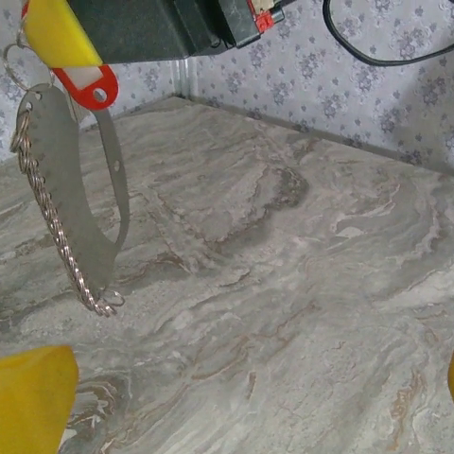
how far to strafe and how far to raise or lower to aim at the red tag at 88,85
left: 76 mm and up: 58 mm
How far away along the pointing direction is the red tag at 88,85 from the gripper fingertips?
approximately 103 mm
